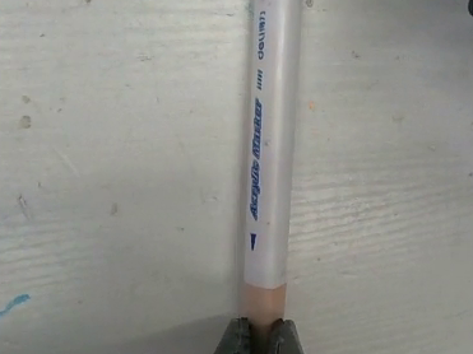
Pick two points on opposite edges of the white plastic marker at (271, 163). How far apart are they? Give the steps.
Physical size ~ 1.2 cm
Edges: (248, 162), (291, 164)
Size in pixels = sqrt((291 - 248)**2 + (164 - 162)**2) = 43 px
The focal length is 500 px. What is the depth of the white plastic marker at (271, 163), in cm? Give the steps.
Distance from the camera = focal length * physical size / size in pixels = 500 * 1.2 / 43 = 14.0 cm
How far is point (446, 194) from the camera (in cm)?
16.9
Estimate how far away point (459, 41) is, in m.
0.159
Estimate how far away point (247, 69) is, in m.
0.144
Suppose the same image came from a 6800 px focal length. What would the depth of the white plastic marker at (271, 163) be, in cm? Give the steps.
Distance from the camera = focal length * physical size / size in pixels = 6800 * 1.2 / 43 = 189.8 cm
